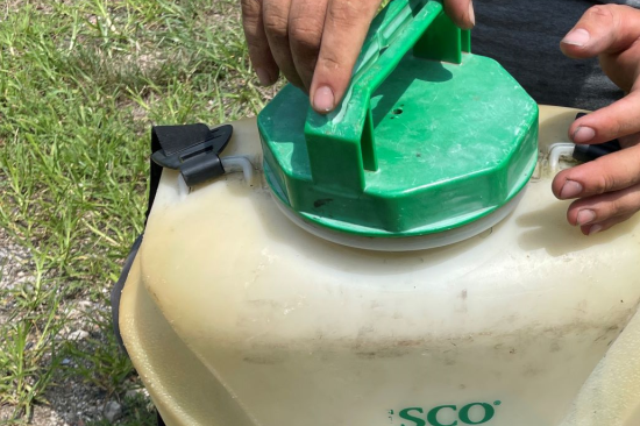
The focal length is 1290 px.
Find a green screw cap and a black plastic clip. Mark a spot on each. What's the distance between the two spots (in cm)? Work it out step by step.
Green screw cap: pixel (404, 133), depth ≈ 77.4 cm
Black plastic clip: pixel (193, 151), depth ≈ 82.8 cm
Offset in the image plane ≈ 13.7 cm
Depth offset = 82.8 − 77.4 = 5.4 cm
Distance = √(offset in the image plane² + depth offset²) = √(13.7² + 5.4²) = 14.7 cm
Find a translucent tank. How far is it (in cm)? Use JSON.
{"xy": [404, 378], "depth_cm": 79.1}
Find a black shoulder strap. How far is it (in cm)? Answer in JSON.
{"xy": [196, 170], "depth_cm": 81.8}
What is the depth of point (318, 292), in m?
0.775
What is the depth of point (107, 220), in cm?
145.0
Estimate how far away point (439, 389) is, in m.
0.799
